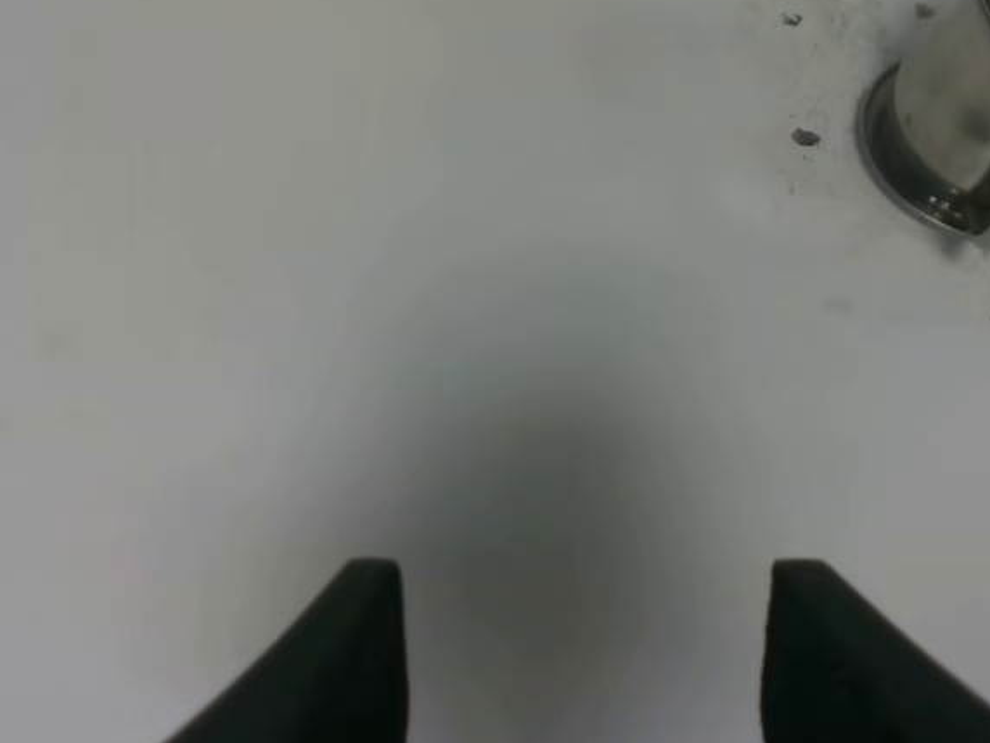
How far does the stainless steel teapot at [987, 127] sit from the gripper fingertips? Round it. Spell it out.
Twelve inches
